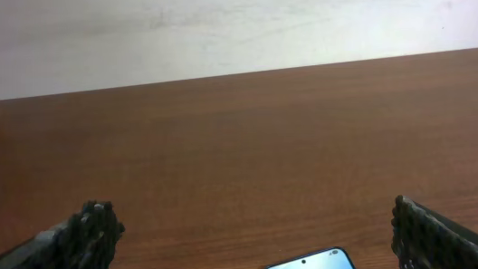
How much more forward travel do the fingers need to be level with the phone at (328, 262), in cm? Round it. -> 9 cm.
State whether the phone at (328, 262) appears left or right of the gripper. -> Right.
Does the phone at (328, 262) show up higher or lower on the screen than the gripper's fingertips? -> Lower.
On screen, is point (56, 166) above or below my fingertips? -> Above.
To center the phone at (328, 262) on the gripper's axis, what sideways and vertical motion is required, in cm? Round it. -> Right: 6 cm and down: 15 cm.
